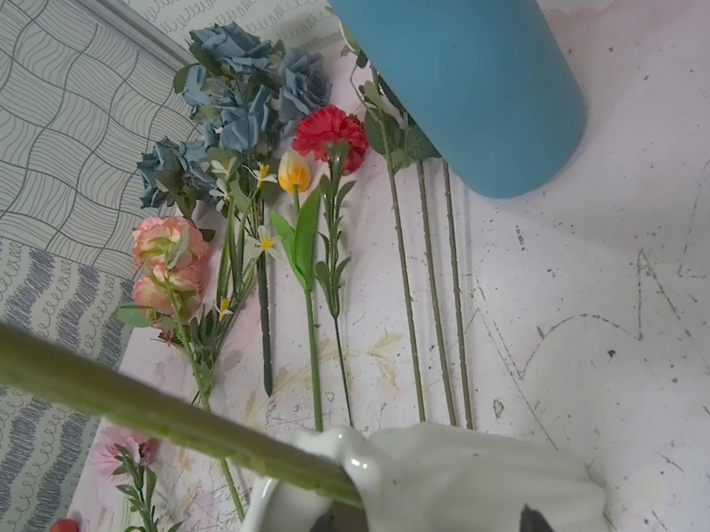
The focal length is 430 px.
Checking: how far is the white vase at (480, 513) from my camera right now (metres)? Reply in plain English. Close to 0.12 meters.
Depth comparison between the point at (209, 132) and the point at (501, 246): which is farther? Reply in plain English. The point at (209, 132), I'd say.
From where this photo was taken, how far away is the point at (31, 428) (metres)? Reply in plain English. Somewhere near 0.65 meters.
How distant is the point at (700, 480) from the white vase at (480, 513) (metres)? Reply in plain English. 0.14 meters or so.
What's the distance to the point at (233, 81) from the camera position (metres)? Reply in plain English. I'd estimate 0.54 meters.
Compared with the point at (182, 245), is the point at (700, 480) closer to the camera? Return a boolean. true
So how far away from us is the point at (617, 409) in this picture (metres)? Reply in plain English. Around 0.21 meters.
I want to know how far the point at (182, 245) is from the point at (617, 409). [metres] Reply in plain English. Around 0.48 meters.
